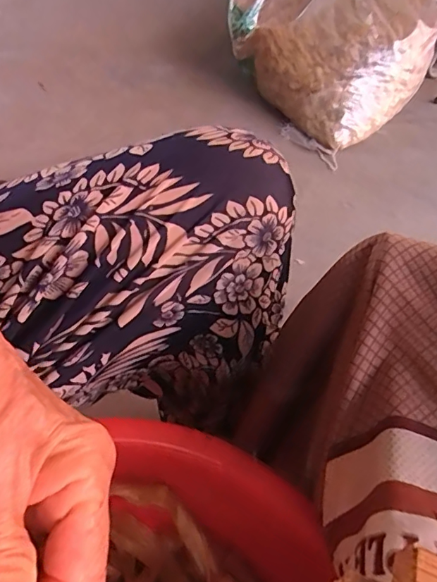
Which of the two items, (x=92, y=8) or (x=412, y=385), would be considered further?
(x=92, y=8)

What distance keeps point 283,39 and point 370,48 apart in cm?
18.3

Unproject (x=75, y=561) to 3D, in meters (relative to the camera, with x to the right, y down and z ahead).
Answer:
(-0.045, 0.084, 0.156)

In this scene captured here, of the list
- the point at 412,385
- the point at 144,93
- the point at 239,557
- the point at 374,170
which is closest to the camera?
the point at 412,385

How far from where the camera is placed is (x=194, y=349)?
36.3cm

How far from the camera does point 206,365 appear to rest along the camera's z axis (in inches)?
14.46

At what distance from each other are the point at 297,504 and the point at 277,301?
0.502ft

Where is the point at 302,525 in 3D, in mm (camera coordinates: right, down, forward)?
(47, 132, 286)

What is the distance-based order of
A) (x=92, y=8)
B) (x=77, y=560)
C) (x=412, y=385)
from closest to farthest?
(x=77, y=560) → (x=412, y=385) → (x=92, y=8)

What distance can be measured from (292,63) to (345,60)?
11.0 centimetres

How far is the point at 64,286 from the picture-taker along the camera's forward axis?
26.8cm

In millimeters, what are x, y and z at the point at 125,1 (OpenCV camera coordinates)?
(-329, -1029, 1638)

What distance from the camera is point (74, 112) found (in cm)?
103.7

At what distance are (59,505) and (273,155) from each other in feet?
0.729

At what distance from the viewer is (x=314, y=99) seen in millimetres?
991

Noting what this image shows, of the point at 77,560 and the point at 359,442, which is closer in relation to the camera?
the point at 77,560

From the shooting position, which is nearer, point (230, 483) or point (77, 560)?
point (77, 560)

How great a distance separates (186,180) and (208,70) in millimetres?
945

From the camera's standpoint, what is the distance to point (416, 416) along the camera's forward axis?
0.764 feet

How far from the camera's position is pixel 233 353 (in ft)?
1.204

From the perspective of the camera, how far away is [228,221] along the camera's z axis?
28.6 cm

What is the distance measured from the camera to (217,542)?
1.173 ft

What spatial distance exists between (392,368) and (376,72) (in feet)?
3.020
